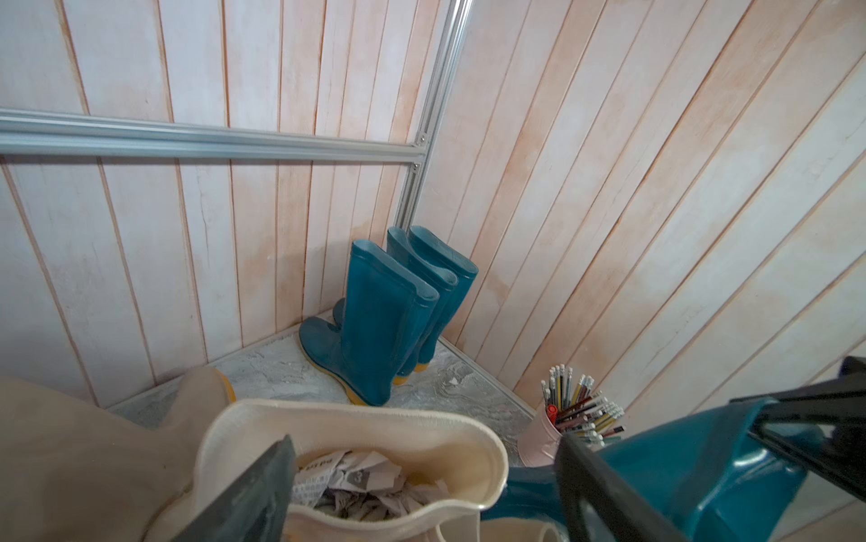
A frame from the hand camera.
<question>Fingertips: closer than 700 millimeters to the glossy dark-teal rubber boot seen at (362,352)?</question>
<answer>yes</answer>
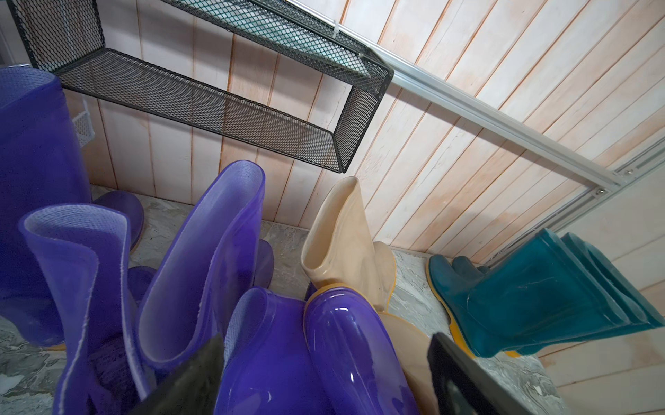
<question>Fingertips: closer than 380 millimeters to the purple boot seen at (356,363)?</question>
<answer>yes</answer>
